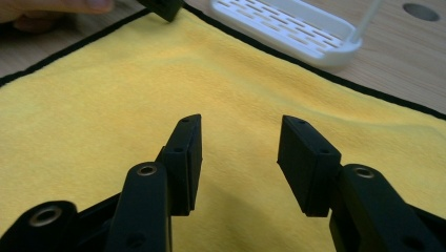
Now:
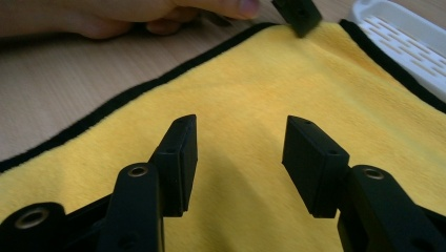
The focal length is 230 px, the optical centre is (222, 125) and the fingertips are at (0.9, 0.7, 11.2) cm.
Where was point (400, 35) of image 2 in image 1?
[256, 3]
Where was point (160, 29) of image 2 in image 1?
[29, 28]
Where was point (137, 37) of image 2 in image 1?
[9, 39]
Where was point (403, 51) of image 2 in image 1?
[256, 16]
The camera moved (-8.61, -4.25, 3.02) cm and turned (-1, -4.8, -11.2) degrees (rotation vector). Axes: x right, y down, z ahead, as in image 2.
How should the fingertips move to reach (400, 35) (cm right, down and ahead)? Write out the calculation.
Same point in image 1: (256, 3)
Lens distortion: small
Without the rotation = (256, 3) rotated by (1, 4.8, 11.2) degrees = (301, 6)
Disparity in x = 301 − 400 = -99 px
Pixels from centre = 301 − 222 = 79 px
Depth = (focal length × move right − pixels from centre × move ahead) ÷ disparity = (230 × (-8.61) − 79 × 3.02) ÷ (-99) = (-1980.3 − 238.58) ÷ (-99) = -2218.88 ÷ (-99) = 22.4 cm
Right of the camera ≈ 17.5 cm
Down from the camera ≈ -9.0 cm
From the fingertips = (right, down, depth) − fingertips = (17.5, -9.0, 22.4) − (0.9, 0.7, 11.2) = (16.6, -9.7, 11.2) cm
Between the fingers? no
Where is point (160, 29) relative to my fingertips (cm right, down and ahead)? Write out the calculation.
Same point in image 1: (29, 28)
Lens distortion: small
Without the rotation = (29, 28) rotated by (1, 4.8, 11.2) degrees = (79, -3)
Disparity in x = 79 − 160 = -81 px
Pixels from centre = 79 − 222 = -143 px
Depth = (focal length × move right − pixels from centre × move ahead) ÷ disparity = (230 × (-8.61) − (-143) × 3.02) ÷ (-81) = (-1980.3 − (-431.86)) ÷ (-81) = -1548.44 ÷ (-81) = 19.1 cm
Right of the camera = (x − centre x) × depth ÷ focal length = (160 − 222) × 19.1 ÷ 230 = -5.1 cm
Down from the camera = (y − centre y) × depth ÷ focal length = (29 − 125) × 19.1 ÷ 230 = -8.0 cm
From the fingertips = (right, down, depth) − fingertips = (-5.1, -8.0, 19.1) − (0.9, 0.7, 11.2) = (-6.0, -8.7, 7.9) cm
Between the fingers? no
